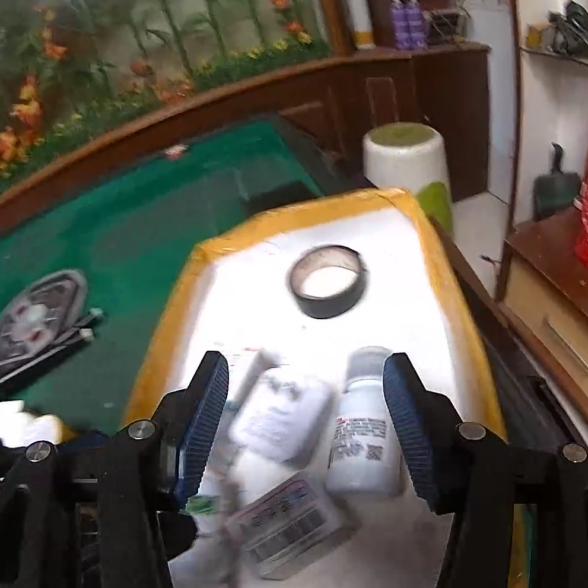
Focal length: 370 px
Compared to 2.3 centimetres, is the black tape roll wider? yes
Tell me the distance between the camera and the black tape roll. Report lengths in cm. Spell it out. twenty-four centimetres
